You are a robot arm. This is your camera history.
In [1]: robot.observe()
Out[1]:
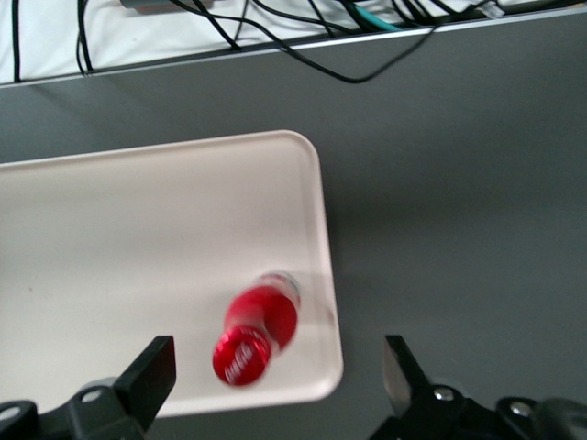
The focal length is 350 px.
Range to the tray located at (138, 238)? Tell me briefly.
Maybe 36.0 cm.

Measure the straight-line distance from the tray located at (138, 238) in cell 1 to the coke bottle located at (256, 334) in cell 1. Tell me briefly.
~23.4 cm

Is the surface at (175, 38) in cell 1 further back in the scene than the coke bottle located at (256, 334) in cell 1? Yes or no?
Yes.

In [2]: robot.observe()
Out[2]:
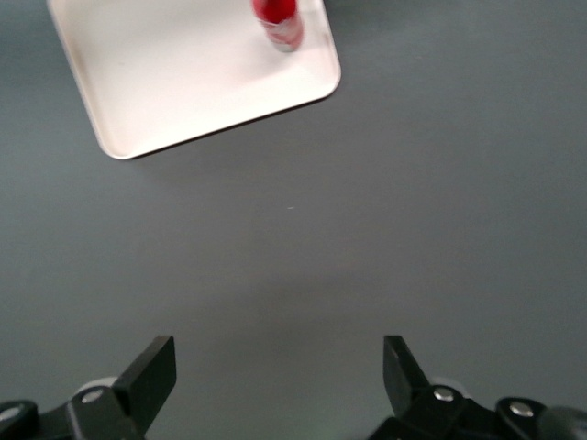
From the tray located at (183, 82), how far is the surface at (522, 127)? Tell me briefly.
About 49.6 cm.

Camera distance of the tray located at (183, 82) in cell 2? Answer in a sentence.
That's 52.3 cm.

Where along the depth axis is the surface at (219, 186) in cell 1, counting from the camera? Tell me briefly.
Somewhere near 36.1 cm.

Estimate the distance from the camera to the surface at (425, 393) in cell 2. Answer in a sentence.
I'd say 9.6 cm.

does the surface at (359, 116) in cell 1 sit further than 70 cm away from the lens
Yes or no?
No.

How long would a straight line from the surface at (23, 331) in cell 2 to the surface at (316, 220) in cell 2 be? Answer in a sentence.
I'd say 56.2 cm.

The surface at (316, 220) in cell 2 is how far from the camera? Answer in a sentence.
It's about 54.9 cm away.

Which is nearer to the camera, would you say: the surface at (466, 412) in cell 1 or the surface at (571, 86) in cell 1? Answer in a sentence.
It's the surface at (466, 412) in cell 1.

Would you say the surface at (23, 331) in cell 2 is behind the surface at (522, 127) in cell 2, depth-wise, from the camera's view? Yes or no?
Yes.

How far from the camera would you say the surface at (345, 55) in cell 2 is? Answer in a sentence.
I'd say 50.1 cm.

